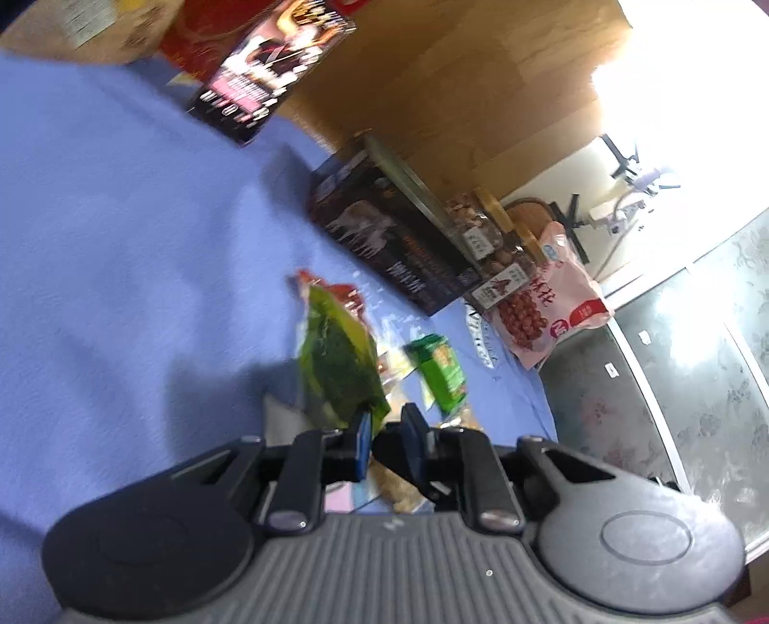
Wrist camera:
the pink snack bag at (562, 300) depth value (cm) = 65
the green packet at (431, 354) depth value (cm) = 35
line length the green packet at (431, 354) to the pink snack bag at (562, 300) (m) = 0.44
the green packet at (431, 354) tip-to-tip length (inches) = 3
